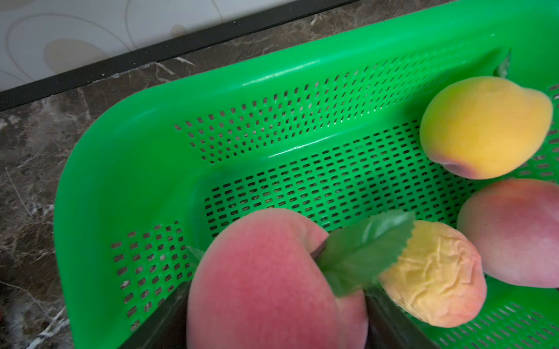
For my depth test, please say which of the pink peach at (263, 284) and point (53, 123) is the farther object.
Answer: point (53, 123)
From this vantage point, how far off is point (82, 167) (cm)? A rough figure will do. Number only.
Answer: 11
Depth check: which is nearer the camera, point (287, 276) or point (391, 290)?
Answer: point (287, 276)
what's the real distance point (82, 167) to the pink peach at (263, 284)
[cm] A rough figure will do. Number only.
Answer: 11
Does point (342, 130) or point (90, 227) sit farther from the camera?
Answer: point (342, 130)
Can you tell how far point (89, 156) is from the camera (cm)? A rough figure will do. Number only.
Answer: 11
How far does point (391, 290) sit from point (89, 156) (cm)? A rough figure will do. Number only.
Answer: 21
